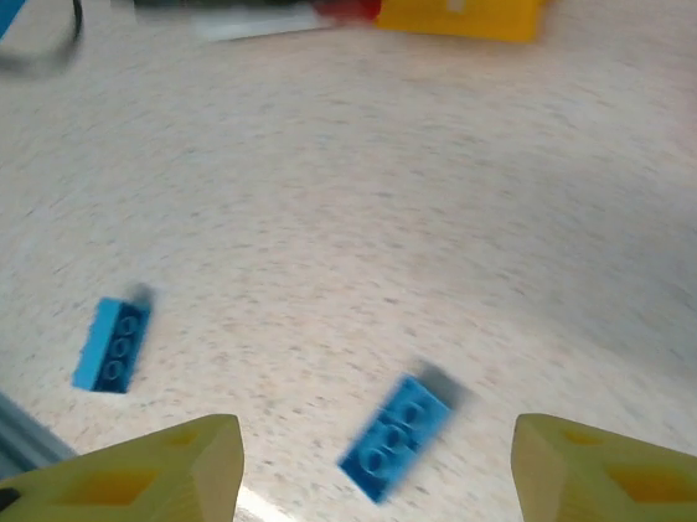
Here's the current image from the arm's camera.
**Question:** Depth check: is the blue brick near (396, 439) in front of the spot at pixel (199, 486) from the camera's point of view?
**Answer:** nope

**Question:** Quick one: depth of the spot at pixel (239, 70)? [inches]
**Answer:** 16.5 in

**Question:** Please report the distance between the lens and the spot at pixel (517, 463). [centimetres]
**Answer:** 8.9 cm

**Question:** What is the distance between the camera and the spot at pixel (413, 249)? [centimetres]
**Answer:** 31.3 cm

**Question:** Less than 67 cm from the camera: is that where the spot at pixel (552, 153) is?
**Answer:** yep

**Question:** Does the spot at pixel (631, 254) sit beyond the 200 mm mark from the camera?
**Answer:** yep

